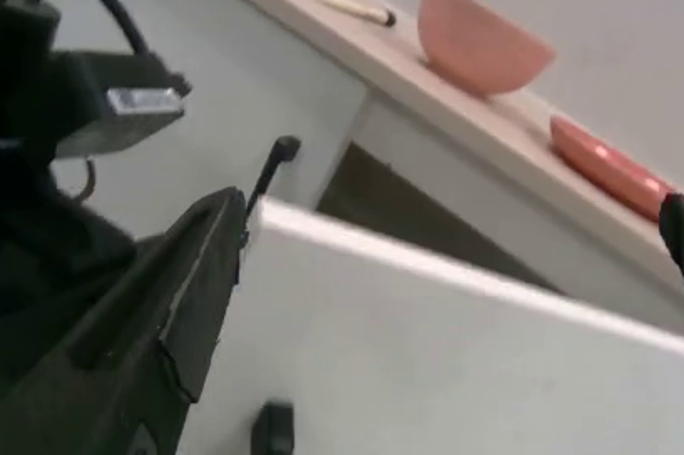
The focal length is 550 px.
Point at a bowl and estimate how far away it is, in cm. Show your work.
Location: (487, 56)
Edges: (418, 15), (528, 81)
Size in pixels = sqrt((528 - 418)**2 + (81 - 15)**2) = 128 px
Physical size ~ 12.0 cm
Distance = focal length * physical size / size in pixels = 550 * 12.0 / 128 = 51.6 cm
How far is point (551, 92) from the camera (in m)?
0.927
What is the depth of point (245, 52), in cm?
45.6
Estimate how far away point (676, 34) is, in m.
0.846
